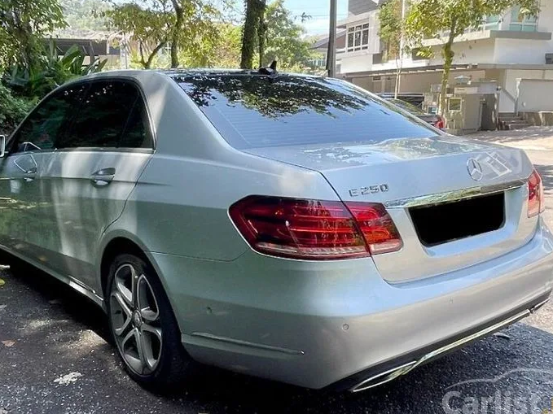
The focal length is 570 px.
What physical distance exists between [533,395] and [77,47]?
1294 centimetres

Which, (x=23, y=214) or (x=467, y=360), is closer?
(x=467, y=360)

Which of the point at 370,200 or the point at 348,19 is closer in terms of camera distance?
the point at 370,200

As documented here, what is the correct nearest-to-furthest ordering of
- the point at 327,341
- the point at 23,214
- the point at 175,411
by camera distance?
the point at 327,341, the point at 175,411, the point at 23,214

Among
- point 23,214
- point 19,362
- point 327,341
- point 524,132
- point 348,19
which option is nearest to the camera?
point 327,341

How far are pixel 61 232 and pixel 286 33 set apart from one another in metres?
39.3

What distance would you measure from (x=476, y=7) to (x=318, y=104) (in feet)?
57.2

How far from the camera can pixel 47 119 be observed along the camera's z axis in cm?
401

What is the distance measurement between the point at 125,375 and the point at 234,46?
27803 millimetres

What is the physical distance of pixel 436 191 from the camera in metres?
2.31

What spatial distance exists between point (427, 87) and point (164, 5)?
1693 cm

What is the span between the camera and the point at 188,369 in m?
2.64

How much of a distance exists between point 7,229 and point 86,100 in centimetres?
137

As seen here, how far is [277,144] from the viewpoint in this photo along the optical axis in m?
2.61

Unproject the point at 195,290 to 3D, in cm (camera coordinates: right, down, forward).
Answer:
(-34, 36, 239)

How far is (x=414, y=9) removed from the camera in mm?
20027

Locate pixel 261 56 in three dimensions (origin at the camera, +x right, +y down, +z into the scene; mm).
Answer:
(-412, -3957, 15034)

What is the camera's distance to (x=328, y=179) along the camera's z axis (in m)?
2.12

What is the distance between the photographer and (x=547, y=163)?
1192 centimetres

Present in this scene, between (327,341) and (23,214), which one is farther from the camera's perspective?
(23,214)

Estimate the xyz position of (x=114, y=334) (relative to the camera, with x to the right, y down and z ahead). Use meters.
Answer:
(-0.88, 0.70, 3.06)

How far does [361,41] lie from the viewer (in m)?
38.9

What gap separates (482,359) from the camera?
315 cm
